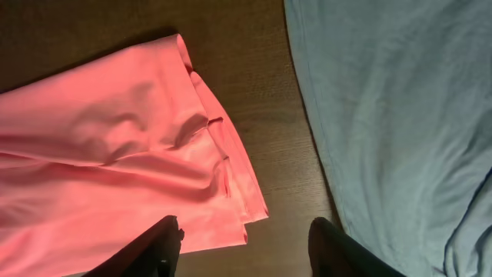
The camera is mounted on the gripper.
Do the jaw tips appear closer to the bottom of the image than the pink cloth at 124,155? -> yes
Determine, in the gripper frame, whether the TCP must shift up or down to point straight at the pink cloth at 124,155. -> down
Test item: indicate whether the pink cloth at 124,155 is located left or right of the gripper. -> left
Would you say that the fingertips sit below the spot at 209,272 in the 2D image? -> no
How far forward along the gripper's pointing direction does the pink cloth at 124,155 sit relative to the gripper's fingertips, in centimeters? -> about 14.7 centimeters
